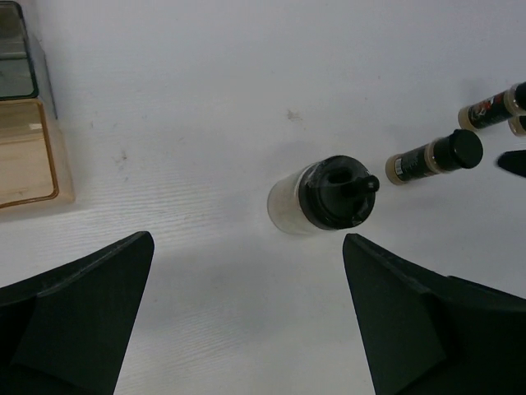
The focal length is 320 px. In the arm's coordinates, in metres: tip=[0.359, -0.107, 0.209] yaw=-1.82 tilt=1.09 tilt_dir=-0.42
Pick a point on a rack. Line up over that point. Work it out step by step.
Rack: at (29, 200)
Going straight down, the gripper lands at: (199, 251)
Error right in the image ≈ -0.135 m
Error up in the image ≈ 0.035 m
Image right, in the arm's axes = (cos(yaw), sin(yaw)) = (cos(-1.82), sin(-1.82)) = (-0.247, -0.969)
Image up, in the arm's axes = (-sin(yaw), cos(yaw)) = (0.969, -0.247)
Move = error right * image right + error up * image up = -0.135 * (-0.247, -0.969) + 0.035 * (0.969, -0.247) = (0.067, 0.122) m
New position = tip + move = (0.359, -0.107) + (0.067, 0.122) = (0.426, 0.015) m
Distance to move = sqrt(0.067^2 + 0.122^2) = 0.139 m
Already lined up (within 0.02 m)? 0.139 >= 0.02, so no
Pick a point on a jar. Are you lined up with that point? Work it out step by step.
Jar: at (325, 197)
Going straight down, the gripper lands at: (199, 251)
Error right in the image ≈ 0.085 m
Error up in the image ≈ 0.040 m
Image right, in the arm's axes = (cos(yaw), sin(yaw)) = (cos(-1.82), sin(-1.82)) = (-0.247, -0.969)
Image up, in the arm's axes = (-sin(yaw), cos(yaw)) = (0.969, -0.247)
Move = error right * image right + error up * image up = 0.085 * (-0.247, -0.969) + 0.040 * (0.969, -0.247) = (0.018, -0.092) m
New position = tip + move = (0.359, -0.107) + (0.018, -0.092) = (0.377, -0.199) m
Distance to move = sqrt(0.018^2 + (-0.092)^2) = 0.094 m
Lined up (within 0.02 m)? 0.094 >= 0.02, so no
